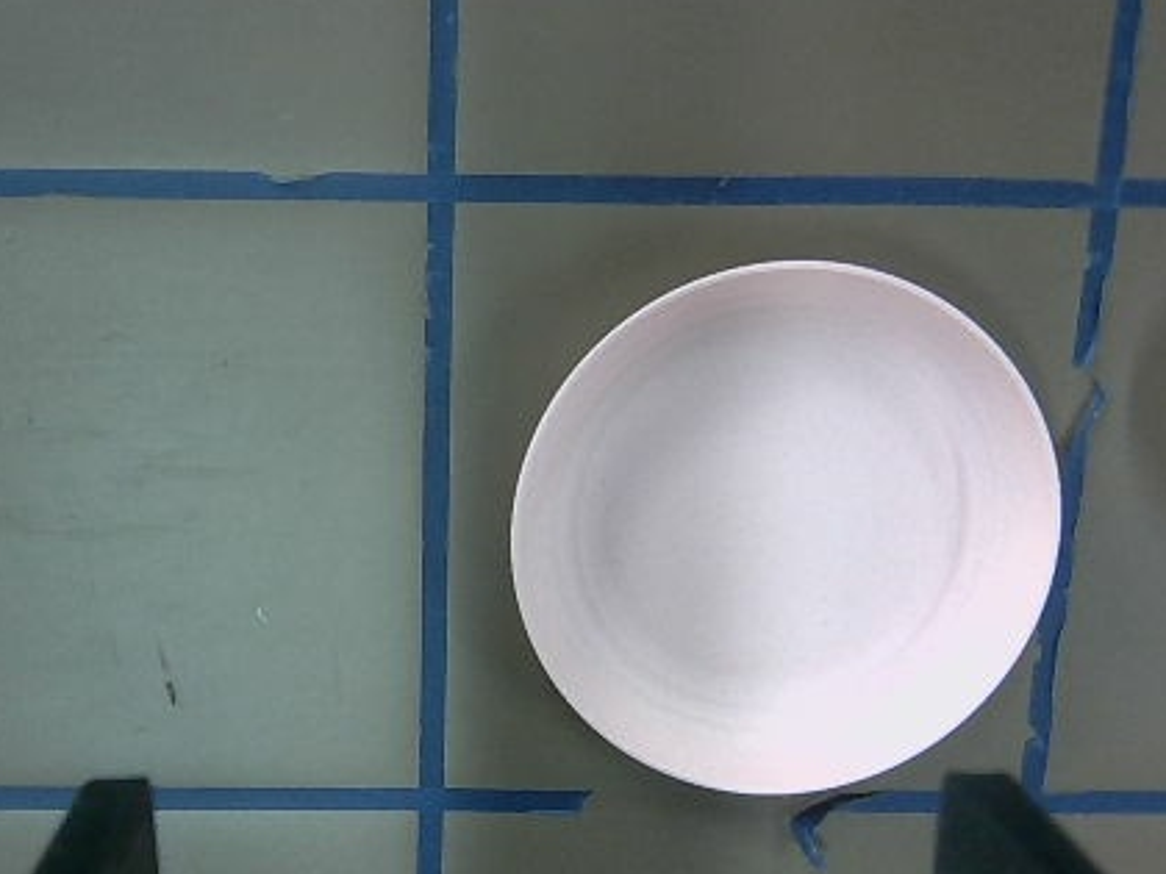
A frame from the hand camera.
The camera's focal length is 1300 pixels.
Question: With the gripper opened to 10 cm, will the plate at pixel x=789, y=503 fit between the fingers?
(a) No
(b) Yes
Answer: (a)

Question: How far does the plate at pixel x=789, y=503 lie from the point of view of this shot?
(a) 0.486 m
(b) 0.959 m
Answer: (a)

